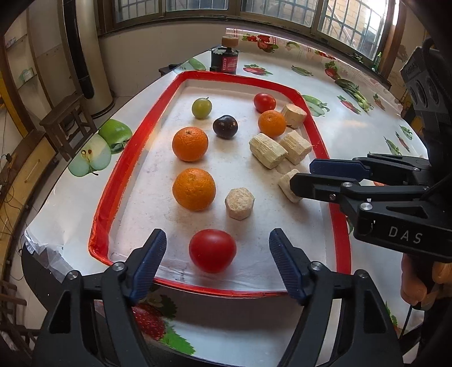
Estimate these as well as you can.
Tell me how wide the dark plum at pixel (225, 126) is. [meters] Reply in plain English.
The breadth of the dark plum at pixel (225, 126) is about 0.028 meters.
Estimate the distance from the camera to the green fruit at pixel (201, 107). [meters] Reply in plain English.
From the lens, the green fruit at pixel (201, 107) is about 0.205 meters away.
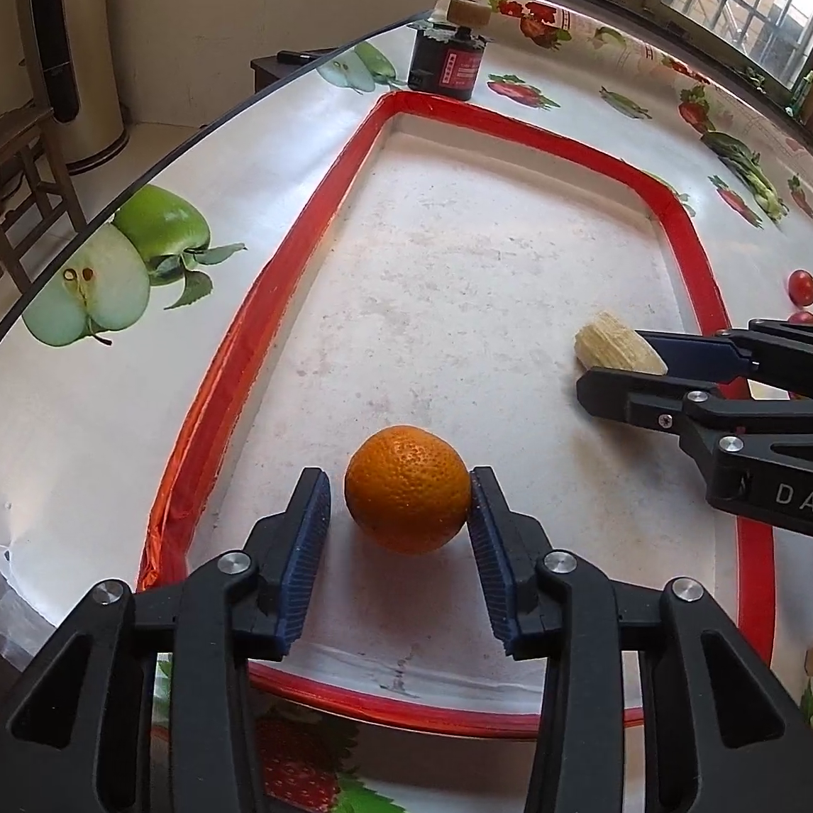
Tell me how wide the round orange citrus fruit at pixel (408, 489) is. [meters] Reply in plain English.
The breadth of the round orange citrus fruit at pixel (408, 489) is about 0.035 meters.
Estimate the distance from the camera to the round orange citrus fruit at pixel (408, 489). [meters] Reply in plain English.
From the lens, the round orange citrus fruit at pixel (408, 489) is about 0.105 meters away.
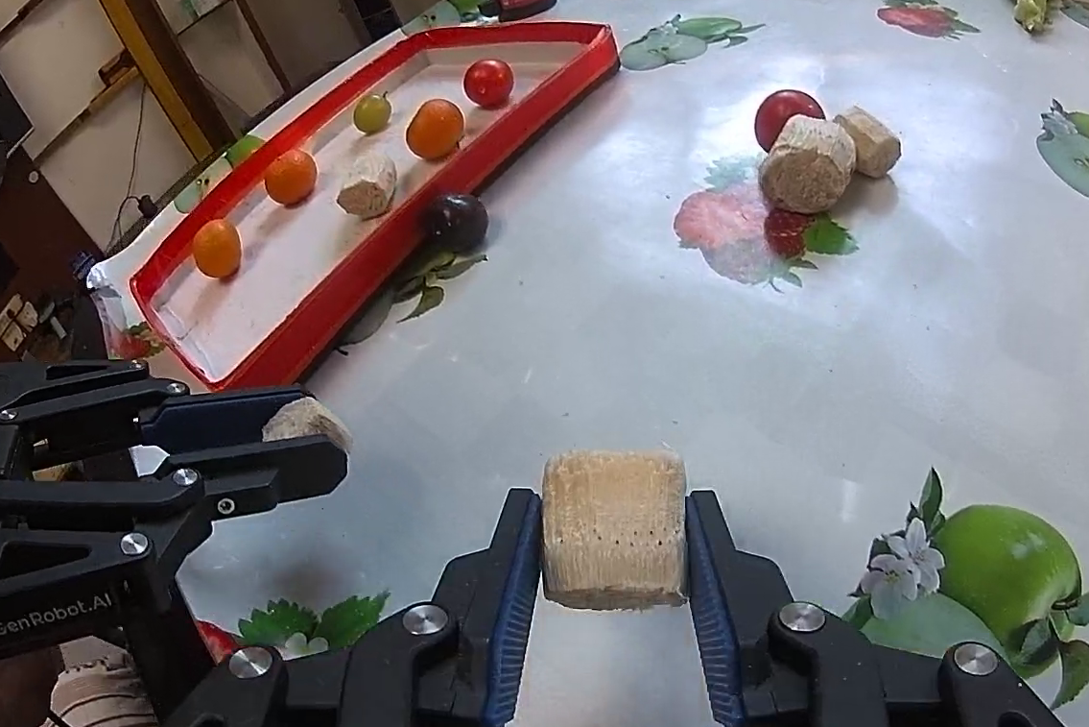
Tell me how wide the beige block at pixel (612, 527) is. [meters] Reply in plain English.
The breadth of the beige block at pixel (612, 527) is about 0.027 meters.
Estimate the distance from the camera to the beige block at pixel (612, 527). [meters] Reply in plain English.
From the lens, the beige block at pixel (612, 527) is about 0.108 meters away.
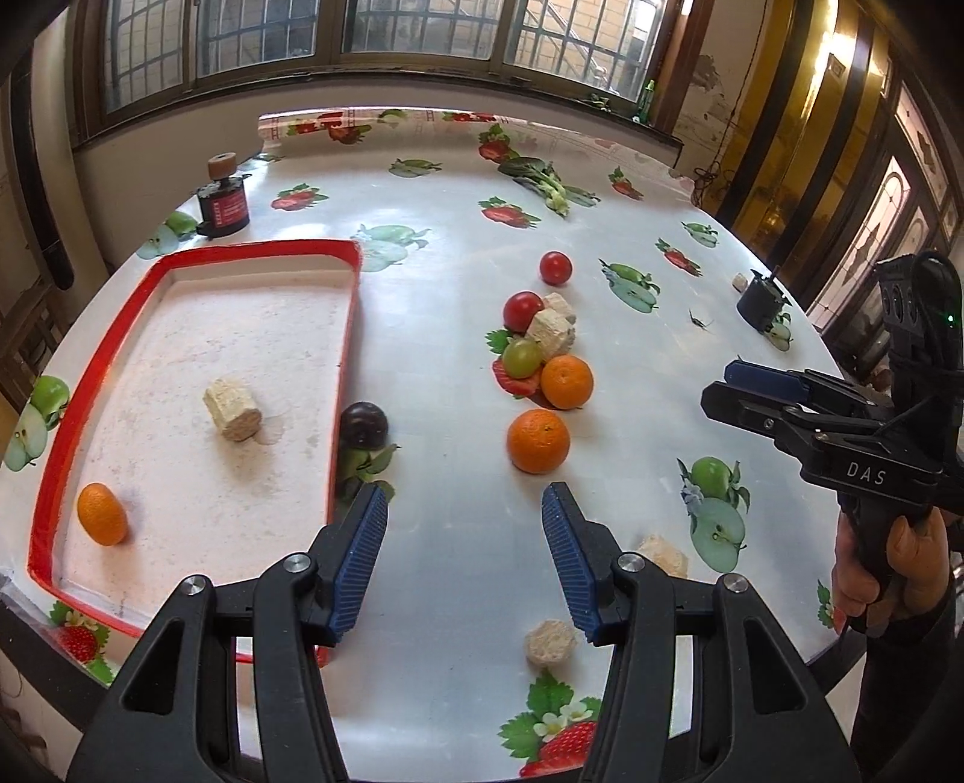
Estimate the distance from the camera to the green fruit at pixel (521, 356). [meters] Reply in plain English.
From the lens, the green fruit at pixel (521, 356) is about 0.244 meters away.
